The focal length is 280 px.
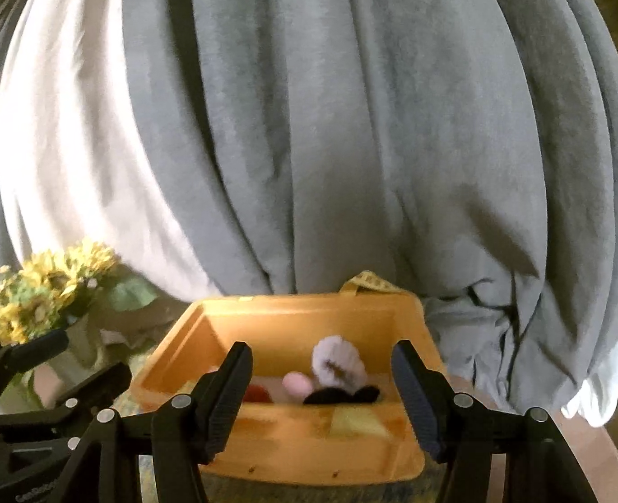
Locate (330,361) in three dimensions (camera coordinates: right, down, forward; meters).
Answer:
(0.025, 0.127, 0.306)

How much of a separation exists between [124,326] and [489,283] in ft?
2.182

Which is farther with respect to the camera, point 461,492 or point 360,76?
point 360,76

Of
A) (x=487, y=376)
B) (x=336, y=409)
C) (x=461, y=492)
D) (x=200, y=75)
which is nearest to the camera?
(x=461, y=492)

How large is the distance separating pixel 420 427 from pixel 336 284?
28.3 centimetres

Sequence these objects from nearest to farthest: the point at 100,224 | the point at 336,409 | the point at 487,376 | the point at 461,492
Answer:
the point at 461,492 → the point at 336,409 → the point at 487,376 → the point at 100,224

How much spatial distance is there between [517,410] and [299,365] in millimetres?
321

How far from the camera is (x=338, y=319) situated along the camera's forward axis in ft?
1.119

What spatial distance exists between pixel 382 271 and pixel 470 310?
15.4cm

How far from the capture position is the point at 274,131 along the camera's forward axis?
319mm

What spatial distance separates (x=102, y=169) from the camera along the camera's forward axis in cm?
34.5

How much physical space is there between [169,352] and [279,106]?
0.315 m

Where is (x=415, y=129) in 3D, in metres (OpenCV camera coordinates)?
(0.120, -0.142, 0.283)

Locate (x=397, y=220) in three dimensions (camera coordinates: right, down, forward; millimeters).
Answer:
(123, -44, 377)

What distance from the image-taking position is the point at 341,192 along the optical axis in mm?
298

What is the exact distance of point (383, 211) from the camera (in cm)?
32.1

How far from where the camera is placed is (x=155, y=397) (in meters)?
0.194

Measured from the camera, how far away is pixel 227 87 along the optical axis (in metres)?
0.273

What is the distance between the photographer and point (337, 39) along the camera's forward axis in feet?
0.743

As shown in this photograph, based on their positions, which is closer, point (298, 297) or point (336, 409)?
point (336, 409)

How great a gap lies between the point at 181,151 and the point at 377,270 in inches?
11.33

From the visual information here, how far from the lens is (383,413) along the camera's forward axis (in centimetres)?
16.5
